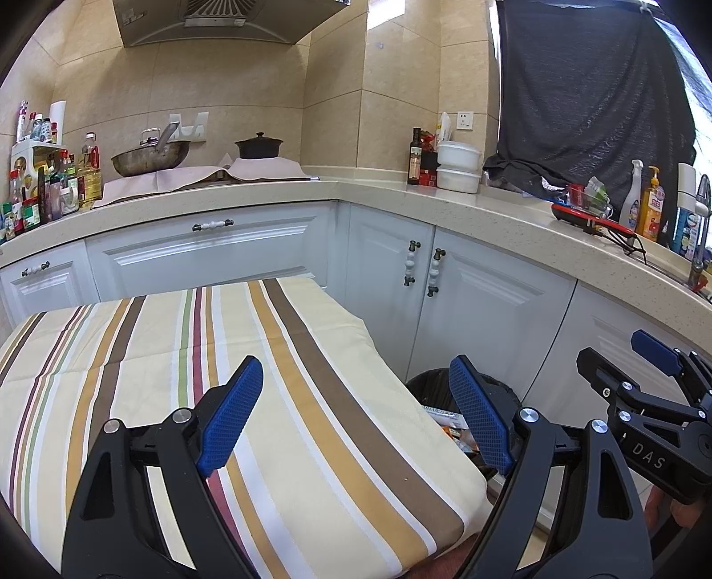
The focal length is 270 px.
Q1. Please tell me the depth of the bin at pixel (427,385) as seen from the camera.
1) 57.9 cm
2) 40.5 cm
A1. 1)

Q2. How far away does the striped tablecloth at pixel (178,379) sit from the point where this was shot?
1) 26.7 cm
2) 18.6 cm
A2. 1)

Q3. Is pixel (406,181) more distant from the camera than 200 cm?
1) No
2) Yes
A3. 1)

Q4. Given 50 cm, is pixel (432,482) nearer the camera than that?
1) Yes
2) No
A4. 1)

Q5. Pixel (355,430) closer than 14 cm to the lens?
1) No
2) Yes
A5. 1)

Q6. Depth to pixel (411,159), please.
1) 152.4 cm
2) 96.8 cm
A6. 2)

